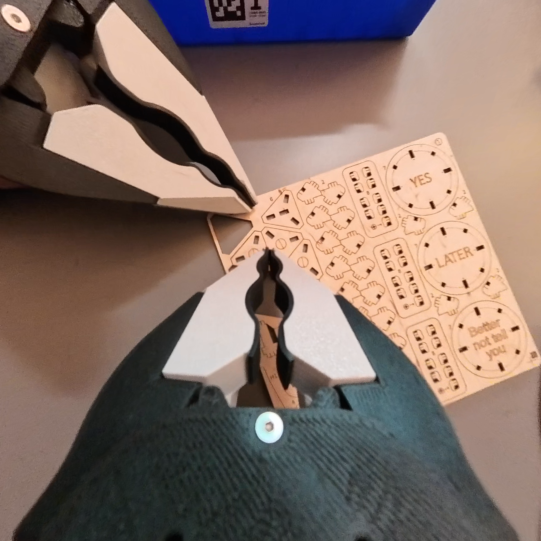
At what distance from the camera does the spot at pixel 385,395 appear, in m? 0.06 m.
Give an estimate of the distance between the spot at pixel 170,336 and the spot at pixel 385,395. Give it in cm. 7 cm.
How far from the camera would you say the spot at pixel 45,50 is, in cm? 8 cm.
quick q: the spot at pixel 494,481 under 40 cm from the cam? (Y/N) Y.
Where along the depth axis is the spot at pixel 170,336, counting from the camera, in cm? 8 cm.
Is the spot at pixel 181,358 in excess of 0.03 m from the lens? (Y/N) Y.
